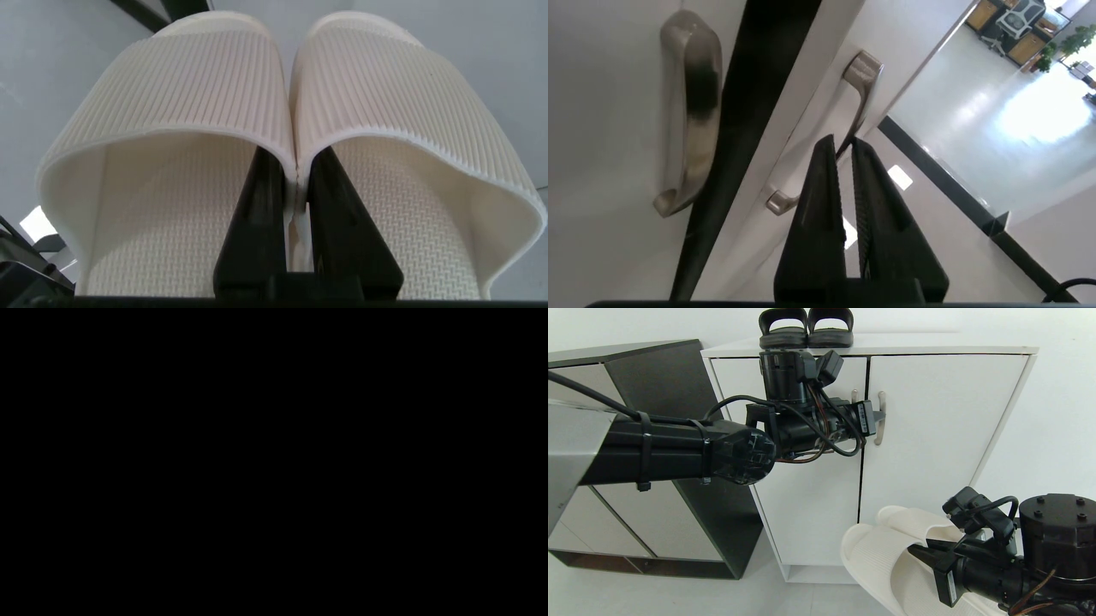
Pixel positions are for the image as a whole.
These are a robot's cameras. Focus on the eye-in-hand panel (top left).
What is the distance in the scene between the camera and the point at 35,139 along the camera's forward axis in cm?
77.0

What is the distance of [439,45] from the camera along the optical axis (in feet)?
1.334

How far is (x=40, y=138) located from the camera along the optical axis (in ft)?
2.524

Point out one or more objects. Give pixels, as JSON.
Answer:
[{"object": "white slippers", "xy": [197, 94]}]
